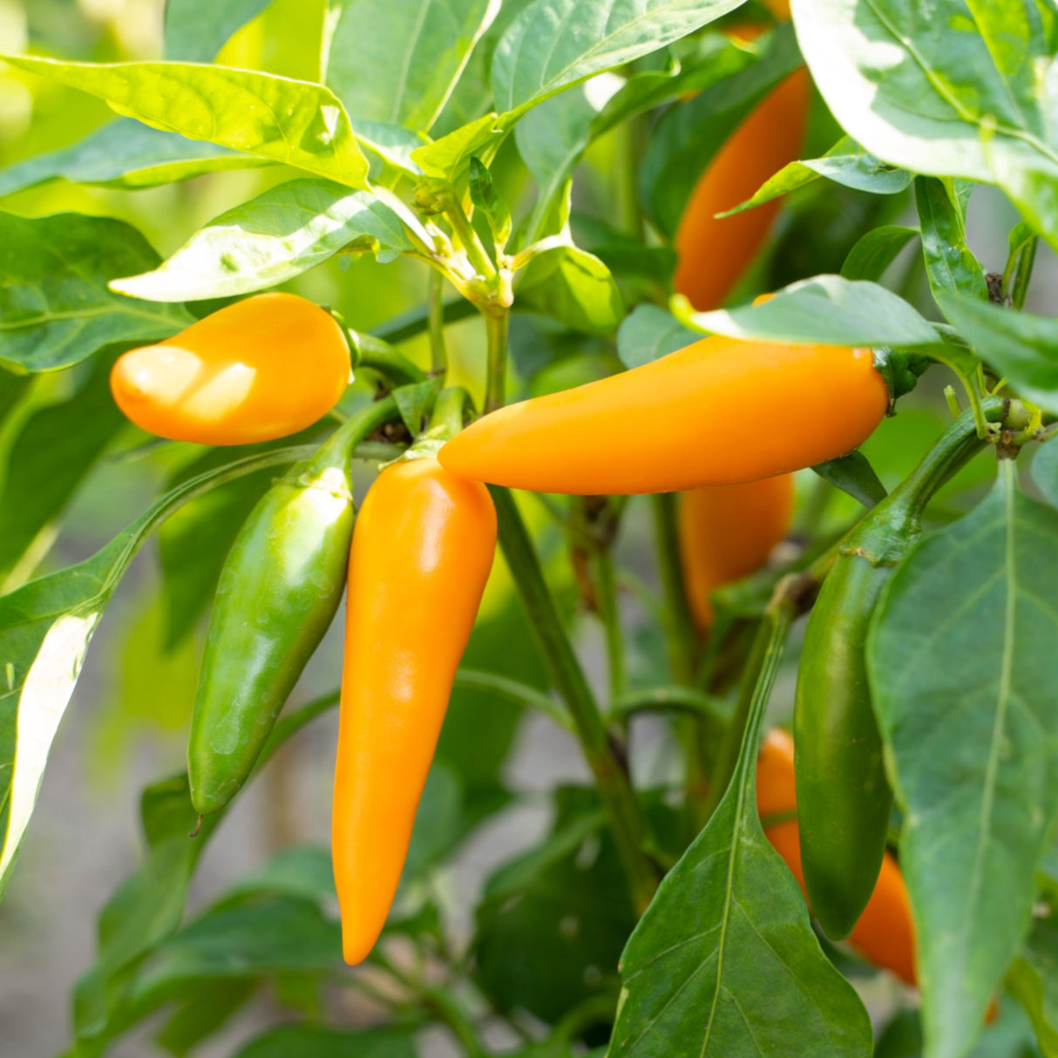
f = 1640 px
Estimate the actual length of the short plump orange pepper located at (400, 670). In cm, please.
8.4 cm.

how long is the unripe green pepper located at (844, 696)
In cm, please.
8.8 cm.

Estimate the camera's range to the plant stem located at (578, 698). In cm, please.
36.3 cm.

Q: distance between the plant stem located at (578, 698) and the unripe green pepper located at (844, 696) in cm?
10.8 cm.

